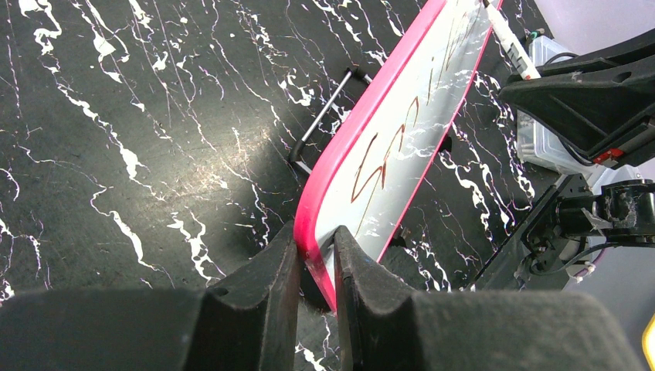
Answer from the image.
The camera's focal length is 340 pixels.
(1) checking depth order, the surface at (290,139) or the surface at (113,187) nearer the camera? Tell me briefly.
Solution: The surface at (113,187), by the look of it.
(2) Depth reading at the surface at (66,187)? A rough figure will do. Tell me briefly.
Solution: 275 millimetres.
(3) Could you tell me how far apart the surface at (290,139) and the surface at (66,187) really are? A rough figure will do. Tell me briefly.
Solution: 208 millimetres or so.
